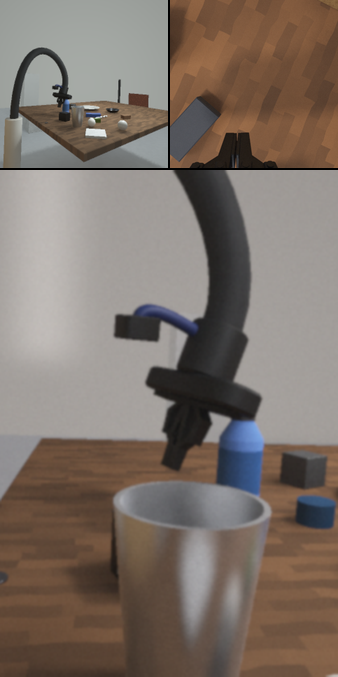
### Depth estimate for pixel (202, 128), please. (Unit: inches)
6.4

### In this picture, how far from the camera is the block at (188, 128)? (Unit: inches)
6.4

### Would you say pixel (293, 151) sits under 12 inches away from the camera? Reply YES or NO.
YES

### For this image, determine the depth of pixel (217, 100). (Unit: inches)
7.2

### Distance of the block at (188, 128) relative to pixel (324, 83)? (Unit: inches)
6.8

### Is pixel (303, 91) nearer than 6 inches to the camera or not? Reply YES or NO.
NO

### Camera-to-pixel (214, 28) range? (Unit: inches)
7.2

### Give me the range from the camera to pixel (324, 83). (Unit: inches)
7.6

